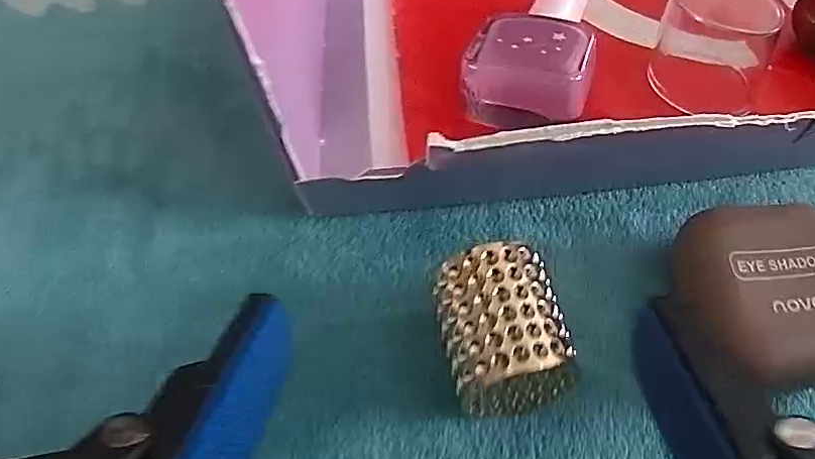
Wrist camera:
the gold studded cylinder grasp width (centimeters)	2.4
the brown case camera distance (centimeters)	12.5
